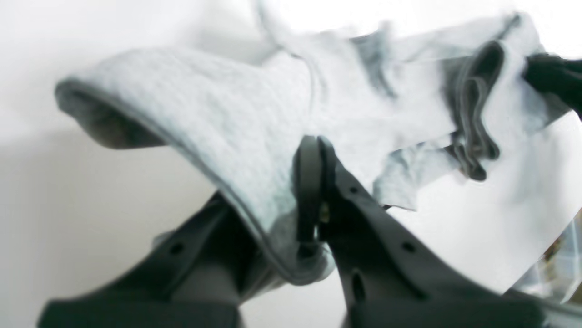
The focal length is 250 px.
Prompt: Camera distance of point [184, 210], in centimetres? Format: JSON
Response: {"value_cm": 17.6}

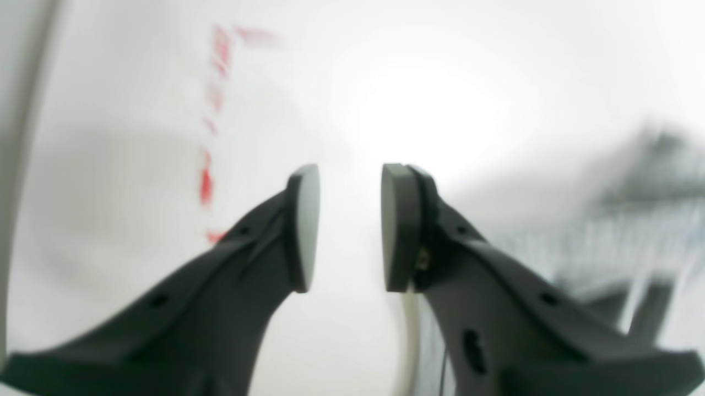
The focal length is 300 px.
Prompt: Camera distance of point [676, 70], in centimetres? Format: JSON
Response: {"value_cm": 21.6}

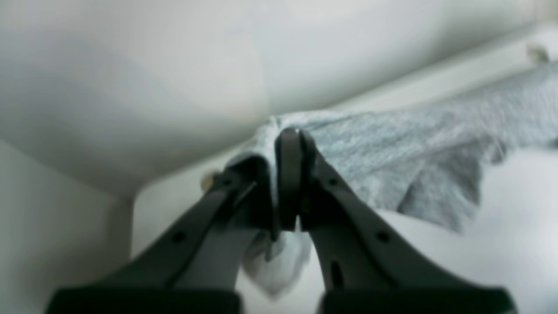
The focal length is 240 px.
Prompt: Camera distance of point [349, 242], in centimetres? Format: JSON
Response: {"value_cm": 6.7}

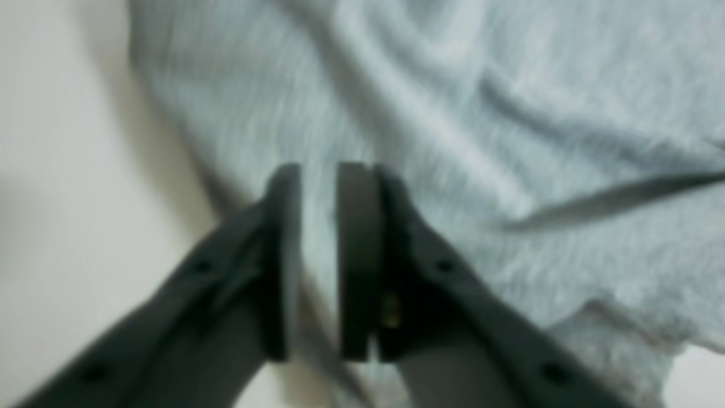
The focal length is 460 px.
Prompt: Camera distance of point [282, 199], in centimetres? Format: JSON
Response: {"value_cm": 10.2}

